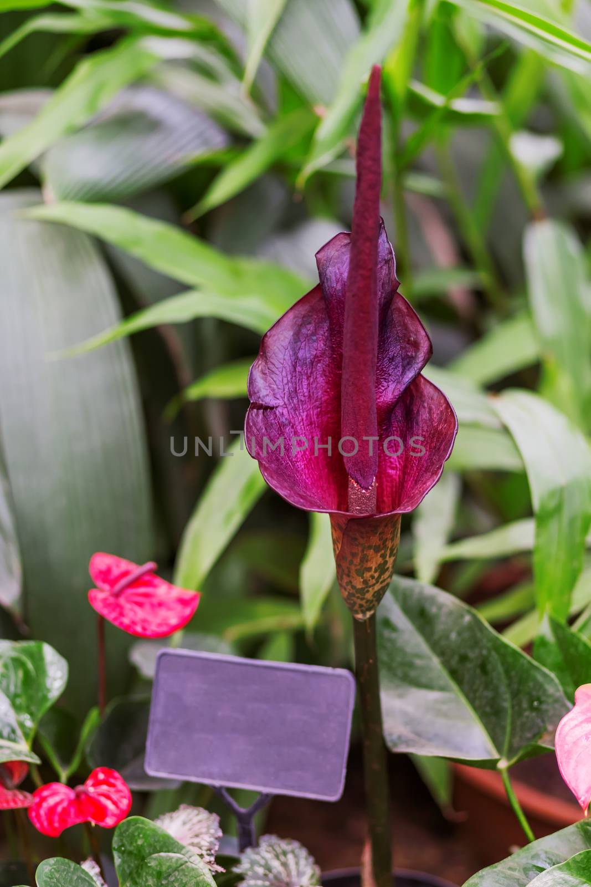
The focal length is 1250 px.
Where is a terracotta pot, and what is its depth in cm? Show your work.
Pixel: (498, 810)
Edge pixels: (458, 812), (571, 795)
Apparent size = √((571 − 458)² + (812 − 795)²) = 114 px
Actual size ≈ 8.7 cm
Depth = focal length × actual size / apparent size = 1250 × 8.7 / 114 = 95.4 cm
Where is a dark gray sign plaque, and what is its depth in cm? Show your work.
Pixel: (250, 724)
Edge pixels: (150, 709), (347, 738)
Apparent size = √((347 − 150)² + (738 − 709)²) = 199 px
Actual size ≈ 10.8 cm
Depth = focal length × actual size / apparent size = 1250 × 10.8 / 199 = 67.8 cm
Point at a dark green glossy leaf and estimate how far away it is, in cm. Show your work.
Pixel: (459, 681)
Edge pixels: (378, 612), (537, 750)
Apparent size = √((537 − 378)² + (750 − 612)²) = 211 px
Actual size ≈ 11.7 cm
Depth = focal length × actual size / apparent size = 1250 × 11.7 / 211 = 69.3 cm
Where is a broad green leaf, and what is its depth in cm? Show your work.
Pixel: (181, 255)
Edge pixels: (37, 207), (298, 297)
Apparent size = √((298 − 37)² + (297 − 207)²) = 276 px
Actual size ≈ 19.6 cm
Depth = focal length × actual size / apparent size = 1250 × 19.6 / 276 = 88.8 cm
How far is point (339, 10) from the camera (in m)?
0.935
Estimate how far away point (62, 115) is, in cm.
86.7
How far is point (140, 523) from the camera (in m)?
0.892
